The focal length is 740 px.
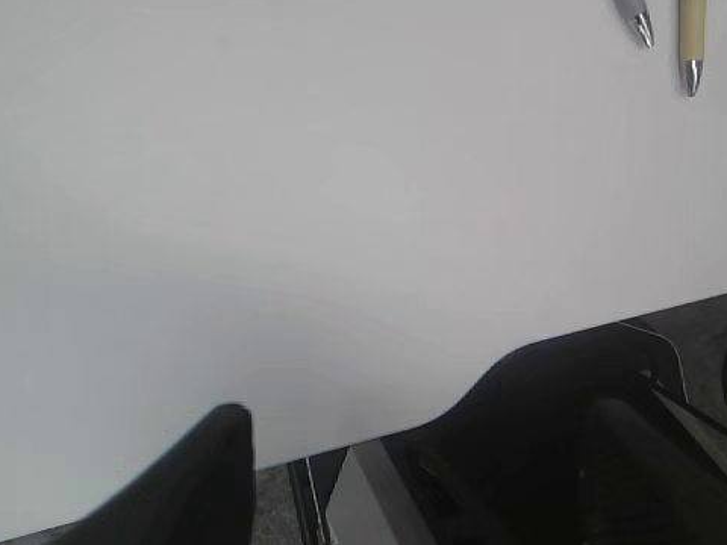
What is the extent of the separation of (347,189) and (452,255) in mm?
57

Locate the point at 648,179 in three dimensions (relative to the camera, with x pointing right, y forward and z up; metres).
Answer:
(0.138, 0.353, 0.045)

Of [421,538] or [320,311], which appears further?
[421,538]

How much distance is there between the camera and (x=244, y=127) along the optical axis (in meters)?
0.33

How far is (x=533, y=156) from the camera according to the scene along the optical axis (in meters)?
0.34

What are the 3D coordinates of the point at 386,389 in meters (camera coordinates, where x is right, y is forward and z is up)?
(0.011, 0.340, -0.053)

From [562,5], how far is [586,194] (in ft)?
0.29

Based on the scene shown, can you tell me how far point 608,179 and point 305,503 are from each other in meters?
0.76

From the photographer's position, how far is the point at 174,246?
32.3 cm

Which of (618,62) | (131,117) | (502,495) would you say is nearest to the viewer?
(131,117)

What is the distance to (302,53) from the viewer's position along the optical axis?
32.7 cm

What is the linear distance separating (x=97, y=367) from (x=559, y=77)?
24.2cm

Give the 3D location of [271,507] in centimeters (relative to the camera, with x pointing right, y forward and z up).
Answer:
(-12.9, 107.3, -33.3)

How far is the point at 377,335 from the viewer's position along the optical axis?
0.34 meters

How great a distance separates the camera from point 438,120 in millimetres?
337

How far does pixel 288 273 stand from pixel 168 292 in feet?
0.17

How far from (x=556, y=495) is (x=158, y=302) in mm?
474

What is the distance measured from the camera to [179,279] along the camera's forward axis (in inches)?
12.76

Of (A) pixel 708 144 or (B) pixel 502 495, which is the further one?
(B) pixel 502 495

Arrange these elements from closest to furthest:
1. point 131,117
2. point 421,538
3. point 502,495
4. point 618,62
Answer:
point 131,117 → point 618,62 → point 502,495 → point 421,538

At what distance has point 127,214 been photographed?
320mm

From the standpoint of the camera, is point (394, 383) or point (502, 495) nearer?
point (394, 383)

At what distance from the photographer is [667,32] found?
0.35 metres
